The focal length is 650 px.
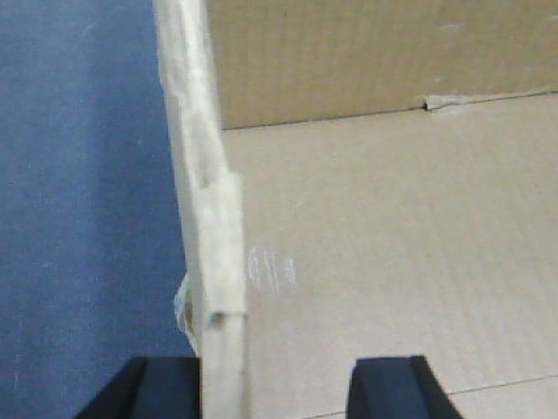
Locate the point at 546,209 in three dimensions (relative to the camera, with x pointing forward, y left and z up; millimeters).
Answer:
(324, -133, 0)

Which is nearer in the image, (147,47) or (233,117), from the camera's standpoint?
(233,117)

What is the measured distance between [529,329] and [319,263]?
9.9 cm

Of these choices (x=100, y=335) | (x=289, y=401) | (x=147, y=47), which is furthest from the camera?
(x=147, y=47)

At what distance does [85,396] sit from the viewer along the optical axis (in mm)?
379

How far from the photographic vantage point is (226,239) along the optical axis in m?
0.096

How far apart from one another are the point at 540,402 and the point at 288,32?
0.629 ft

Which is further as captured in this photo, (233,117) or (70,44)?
(70,44)

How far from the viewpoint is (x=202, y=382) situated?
9.0 cm

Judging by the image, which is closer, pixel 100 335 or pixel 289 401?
pixel 289 401

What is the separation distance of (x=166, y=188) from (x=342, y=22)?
0.585 ft

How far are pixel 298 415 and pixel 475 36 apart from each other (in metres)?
0.188

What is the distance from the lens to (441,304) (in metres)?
0.299

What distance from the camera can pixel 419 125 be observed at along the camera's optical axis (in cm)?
34.6

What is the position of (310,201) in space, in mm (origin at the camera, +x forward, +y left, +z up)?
(321, -16, 4)

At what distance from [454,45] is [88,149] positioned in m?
0.285

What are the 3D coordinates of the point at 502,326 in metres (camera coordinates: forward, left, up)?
(0.295, -0.101, -0.053)

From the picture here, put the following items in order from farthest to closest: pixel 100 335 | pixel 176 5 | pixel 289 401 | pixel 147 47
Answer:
pixel 147 47 > pixel 100 335 > pixel 289 401 > pixel 176 5

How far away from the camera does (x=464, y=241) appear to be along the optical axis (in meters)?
0.314

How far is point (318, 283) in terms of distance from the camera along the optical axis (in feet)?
0.985

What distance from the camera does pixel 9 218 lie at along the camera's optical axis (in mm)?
464

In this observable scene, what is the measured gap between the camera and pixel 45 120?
19.95 inches
